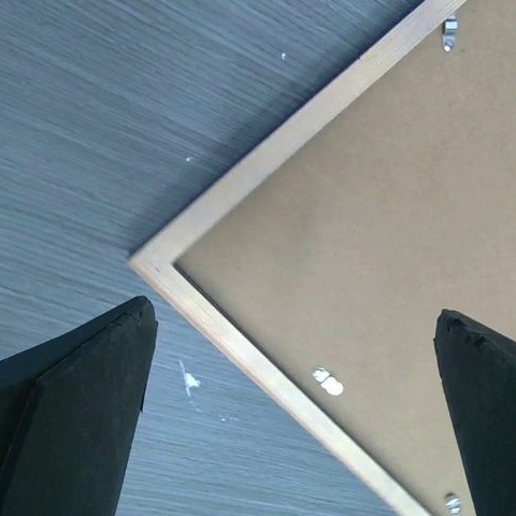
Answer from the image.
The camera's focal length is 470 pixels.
Question: How much does the wrist need to advance for the fingertips to be even with the thin brown backing board at column 485, row 198? I need it in millimeters. Format: JSON
Answer: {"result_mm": 142}

Question: How far do the fingertips need to slide left or right to match up with the thin brown backing board at column 485, row 198? I need it in millimeters. Format: JSON Positive means left.
Answer: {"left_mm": -120}

